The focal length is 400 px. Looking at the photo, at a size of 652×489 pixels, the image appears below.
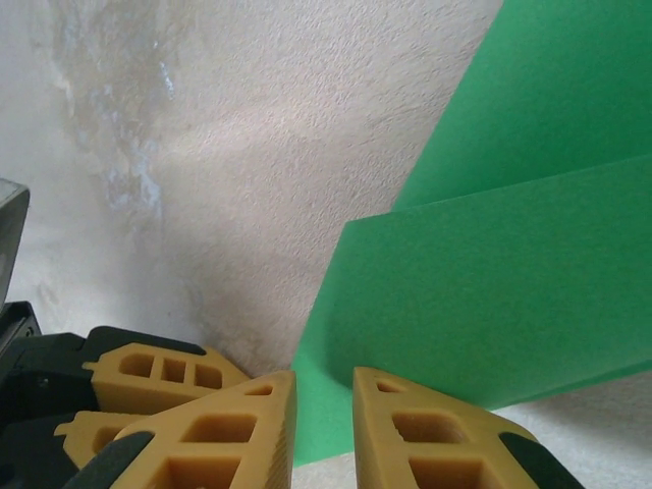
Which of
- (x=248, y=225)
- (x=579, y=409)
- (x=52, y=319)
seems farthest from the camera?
(x=52, y=319)

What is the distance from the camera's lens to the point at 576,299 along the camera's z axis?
0.064m

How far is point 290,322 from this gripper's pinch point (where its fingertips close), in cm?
3.8

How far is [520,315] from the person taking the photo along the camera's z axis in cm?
6.9

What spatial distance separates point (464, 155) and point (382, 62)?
3.2 cm

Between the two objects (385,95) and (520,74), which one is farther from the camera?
(385,95)

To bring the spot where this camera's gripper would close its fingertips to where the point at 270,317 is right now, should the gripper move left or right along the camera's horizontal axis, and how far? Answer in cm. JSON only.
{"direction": "left", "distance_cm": 1.8}

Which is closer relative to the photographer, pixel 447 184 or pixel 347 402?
pixel 447 184

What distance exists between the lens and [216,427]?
0.073 meters

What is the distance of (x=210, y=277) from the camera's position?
14.8cm

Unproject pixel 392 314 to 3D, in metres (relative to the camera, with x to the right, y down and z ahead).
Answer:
(0.014, 0.015, 0.083)

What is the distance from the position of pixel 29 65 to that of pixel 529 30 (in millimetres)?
217

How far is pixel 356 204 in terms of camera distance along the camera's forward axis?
0.105 meters

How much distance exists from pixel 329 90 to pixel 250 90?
0.028 meters

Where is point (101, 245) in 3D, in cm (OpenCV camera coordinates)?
(-10.6, 0.1, 19.0)

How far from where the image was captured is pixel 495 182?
7.3 cm

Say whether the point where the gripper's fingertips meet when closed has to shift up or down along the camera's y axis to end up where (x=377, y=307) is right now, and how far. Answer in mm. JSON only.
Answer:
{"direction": "up", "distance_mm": 20}

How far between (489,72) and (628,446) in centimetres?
8.0

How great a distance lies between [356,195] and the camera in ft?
0.342

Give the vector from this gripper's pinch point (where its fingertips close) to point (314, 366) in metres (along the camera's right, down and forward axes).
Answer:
(-0.003, -0.002, 0.009)

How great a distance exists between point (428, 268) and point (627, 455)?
5.8 centimetres

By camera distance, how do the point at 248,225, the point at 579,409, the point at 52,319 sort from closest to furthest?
1. the point at 579,409
2. the point at 248,225
3. the point at 52,319

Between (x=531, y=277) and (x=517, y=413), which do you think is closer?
(x=531, y=277)

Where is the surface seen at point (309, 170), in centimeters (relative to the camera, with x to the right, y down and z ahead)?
(-0.4, -2.0, 11.1)

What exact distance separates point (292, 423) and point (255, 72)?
0.092 metres

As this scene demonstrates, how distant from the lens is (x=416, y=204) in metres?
0.086

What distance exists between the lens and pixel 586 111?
64mm
